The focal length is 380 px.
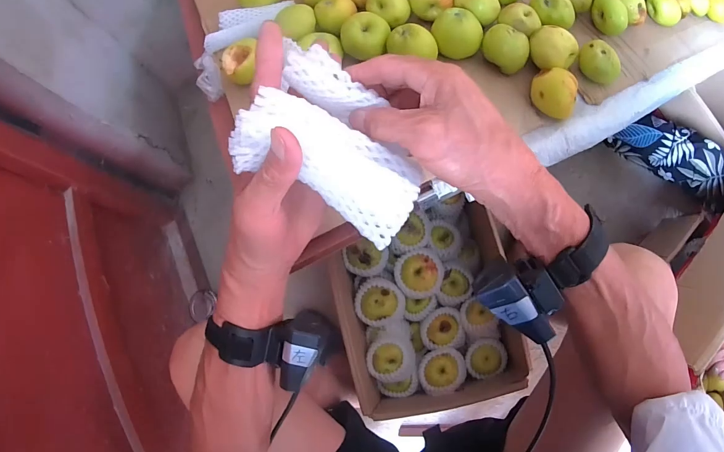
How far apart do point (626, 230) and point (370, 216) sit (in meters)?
0.790

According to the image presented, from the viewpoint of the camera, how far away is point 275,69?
23.0 centimetres

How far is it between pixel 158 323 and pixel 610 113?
0.841 metres

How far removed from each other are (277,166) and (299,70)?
7.1cm

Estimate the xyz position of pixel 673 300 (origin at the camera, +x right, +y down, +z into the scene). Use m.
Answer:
(0.300, 0.062, 0.267)

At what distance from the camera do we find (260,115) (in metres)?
0.213

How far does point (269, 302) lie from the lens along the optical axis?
297 mm

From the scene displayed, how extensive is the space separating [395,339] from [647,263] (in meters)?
0.426

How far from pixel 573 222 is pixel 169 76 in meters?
1.099

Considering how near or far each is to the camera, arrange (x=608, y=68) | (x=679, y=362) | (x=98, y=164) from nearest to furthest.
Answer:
(x=679, y=362) < (x=608, y=68) < (x=98, y=164)

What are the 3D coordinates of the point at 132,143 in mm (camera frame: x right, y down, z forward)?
(-492, -190, 697)

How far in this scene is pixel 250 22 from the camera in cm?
49.8

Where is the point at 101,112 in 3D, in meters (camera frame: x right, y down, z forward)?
(-0.533, -0.249, 0.622)

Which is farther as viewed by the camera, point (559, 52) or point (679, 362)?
point (559, 52)

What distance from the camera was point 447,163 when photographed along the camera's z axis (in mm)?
222

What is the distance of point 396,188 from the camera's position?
22.8cm

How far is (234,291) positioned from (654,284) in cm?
36.3

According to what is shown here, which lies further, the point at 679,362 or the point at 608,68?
the point at 608,68

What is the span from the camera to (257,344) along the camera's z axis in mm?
291

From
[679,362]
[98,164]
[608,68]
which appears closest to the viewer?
[679,362]

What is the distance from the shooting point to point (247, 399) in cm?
30.0

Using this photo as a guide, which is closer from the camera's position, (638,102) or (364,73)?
(364,73)

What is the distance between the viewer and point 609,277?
0.218 meters
